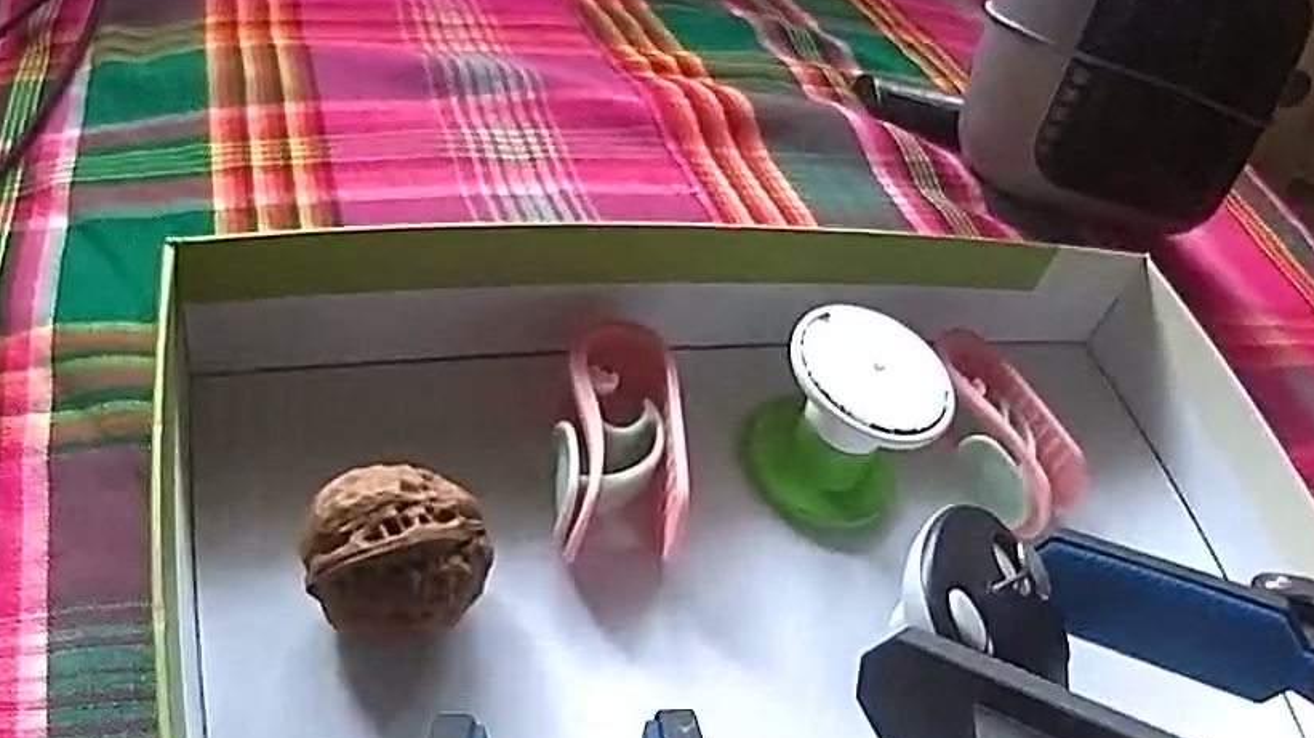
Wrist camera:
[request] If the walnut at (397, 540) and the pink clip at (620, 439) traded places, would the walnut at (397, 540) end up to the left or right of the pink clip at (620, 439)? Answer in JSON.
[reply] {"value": "right"}
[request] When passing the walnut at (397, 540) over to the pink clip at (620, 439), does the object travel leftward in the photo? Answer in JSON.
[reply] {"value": "no"}
